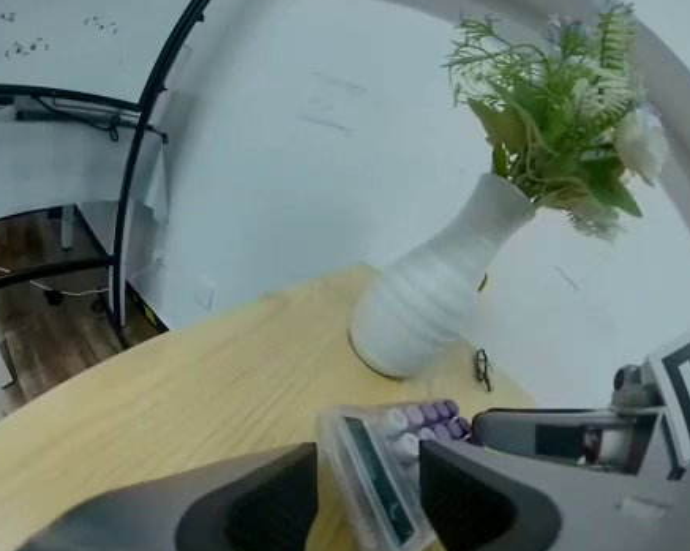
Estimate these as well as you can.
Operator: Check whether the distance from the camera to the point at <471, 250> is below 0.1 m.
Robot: no
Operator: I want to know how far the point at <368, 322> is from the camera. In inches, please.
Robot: Close to 8.0 in.
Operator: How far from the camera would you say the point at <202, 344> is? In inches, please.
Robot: It's 5.6 in away.
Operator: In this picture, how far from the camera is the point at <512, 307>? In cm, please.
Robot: Roughly 41.7 cm.
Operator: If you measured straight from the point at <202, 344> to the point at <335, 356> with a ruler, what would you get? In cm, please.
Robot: My estimate is 11.0 cm.
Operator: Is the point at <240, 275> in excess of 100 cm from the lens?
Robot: no
